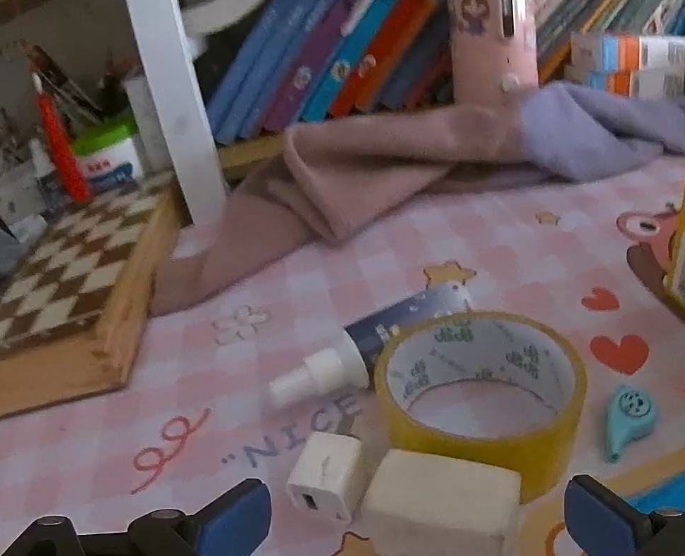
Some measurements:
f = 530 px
1. What's the distance to the yellow tape roll at column 478, row 396 from the camera position in centimetres? No need to be exact.
26cm
2. Given the small white charger at column 326, row 478 and the chessboard box at column 66, row 309, return the one farther from the camera.
The chessboard box
3. Along the camera's viewing axis, how much farther is the white spray tube at column 348, row 358 than the cream block at column 443, row 523 in centimetres? No need to be exact.
10cm
